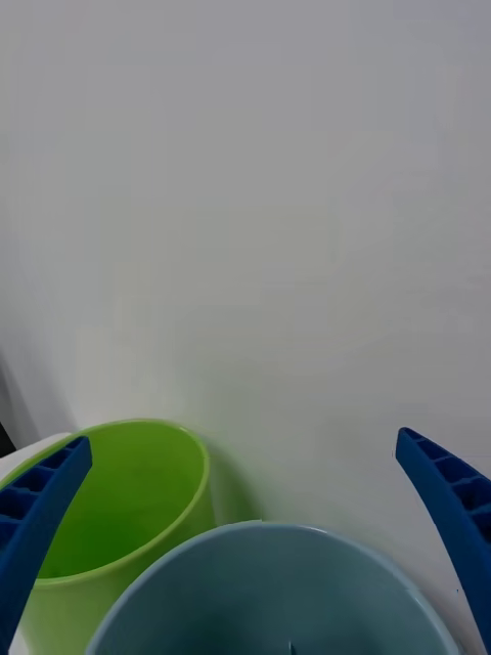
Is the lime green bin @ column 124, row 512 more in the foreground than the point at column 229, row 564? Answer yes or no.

No

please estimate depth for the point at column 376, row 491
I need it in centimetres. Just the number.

21.8

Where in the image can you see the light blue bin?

column 266, row 594

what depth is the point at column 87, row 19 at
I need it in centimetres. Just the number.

28.9

